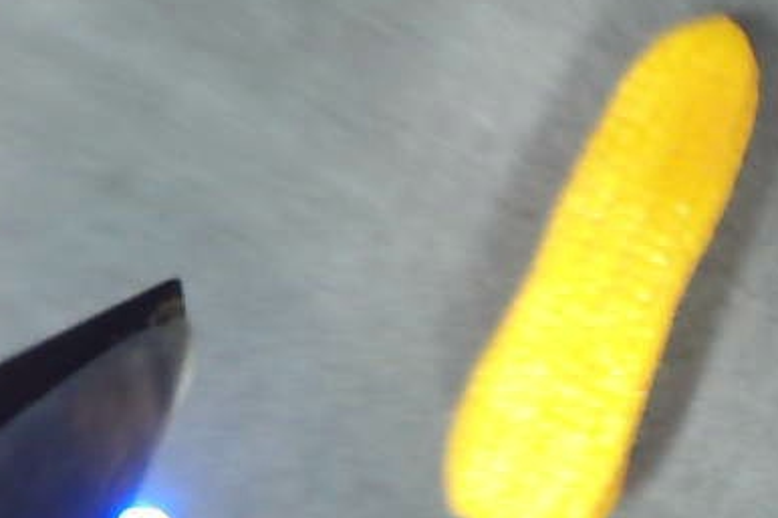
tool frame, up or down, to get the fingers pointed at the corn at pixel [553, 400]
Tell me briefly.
You'd move down.
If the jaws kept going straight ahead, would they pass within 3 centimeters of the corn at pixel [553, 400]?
no
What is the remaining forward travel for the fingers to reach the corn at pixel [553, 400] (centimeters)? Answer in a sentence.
To be level with the corn at pixel [553, 400], the gripper must still advance 5.2 centimeters.
